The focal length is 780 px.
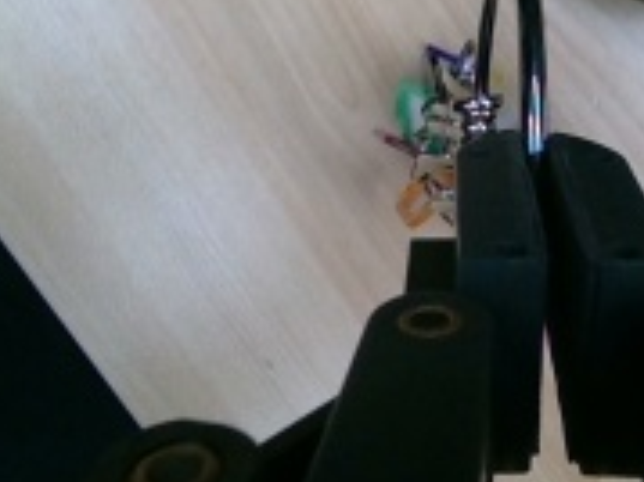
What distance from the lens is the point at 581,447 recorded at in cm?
8.2

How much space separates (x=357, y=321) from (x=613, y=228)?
233 millimetres

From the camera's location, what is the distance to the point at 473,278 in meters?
0.077

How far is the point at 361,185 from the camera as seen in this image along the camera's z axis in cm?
29.8

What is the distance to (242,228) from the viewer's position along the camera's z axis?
0.305m

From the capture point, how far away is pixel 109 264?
1.023 ft

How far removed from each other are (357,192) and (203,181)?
57 millimetres

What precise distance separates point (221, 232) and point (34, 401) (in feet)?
0.568

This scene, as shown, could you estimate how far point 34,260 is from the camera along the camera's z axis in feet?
1.029

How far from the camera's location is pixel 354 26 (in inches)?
11.29

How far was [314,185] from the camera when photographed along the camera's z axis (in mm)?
300

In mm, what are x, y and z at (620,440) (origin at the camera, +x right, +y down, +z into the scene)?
(32, 21, 81)

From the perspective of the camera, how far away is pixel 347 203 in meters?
0.300

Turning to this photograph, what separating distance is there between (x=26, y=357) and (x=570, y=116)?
0.937ft

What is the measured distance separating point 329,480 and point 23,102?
0.276 meters

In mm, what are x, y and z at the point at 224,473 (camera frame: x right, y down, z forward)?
(-7, 17, 60)

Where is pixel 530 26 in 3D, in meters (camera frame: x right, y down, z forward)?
(0.032, -0.033, 0.114)

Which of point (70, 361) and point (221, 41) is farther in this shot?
point (70, 361)

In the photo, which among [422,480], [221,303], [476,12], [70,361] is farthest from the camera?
[70,361]

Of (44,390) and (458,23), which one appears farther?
(44,390)

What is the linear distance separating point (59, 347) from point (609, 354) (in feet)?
1.213

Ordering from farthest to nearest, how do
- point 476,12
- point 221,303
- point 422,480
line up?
1. point 221,303
2. point 476,12
3. point 422,480

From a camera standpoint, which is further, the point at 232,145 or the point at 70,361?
the point at 70,361
